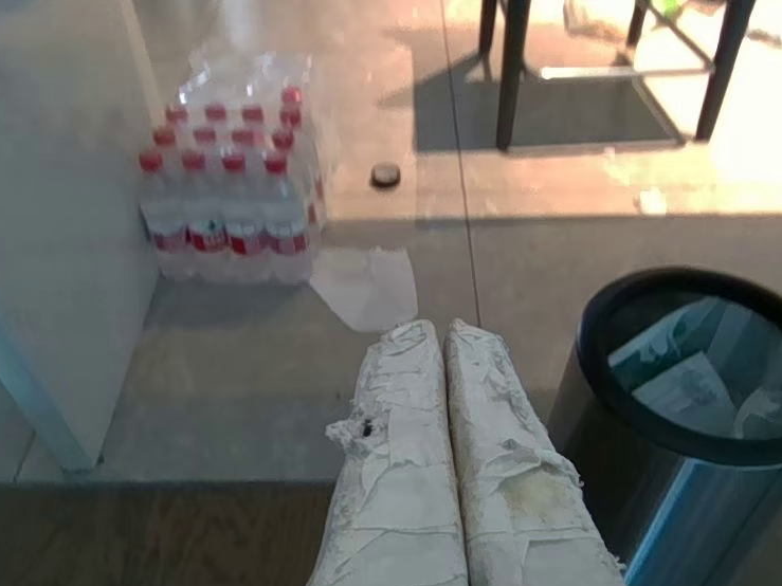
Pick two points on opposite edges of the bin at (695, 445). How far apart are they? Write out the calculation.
Real size ≈ 20.6 cm
Endpoints: (575, 354), (778, 508)
Size in pixels = √((778 − 575)² + (508 − 354)²) = 255 px
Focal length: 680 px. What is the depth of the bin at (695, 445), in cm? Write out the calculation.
Depth = focal length × real size ÷ size in pixels = 680 × 20.6 ÷ 255 = 54.9 cm
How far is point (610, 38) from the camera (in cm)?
171.5
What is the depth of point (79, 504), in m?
0.873
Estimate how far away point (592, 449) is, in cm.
58.4
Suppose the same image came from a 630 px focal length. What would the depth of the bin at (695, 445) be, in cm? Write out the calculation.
Depth = focal length × real size ÷ size in pixels = 630 × 20.6 ÷ 255 = 50.9 cm
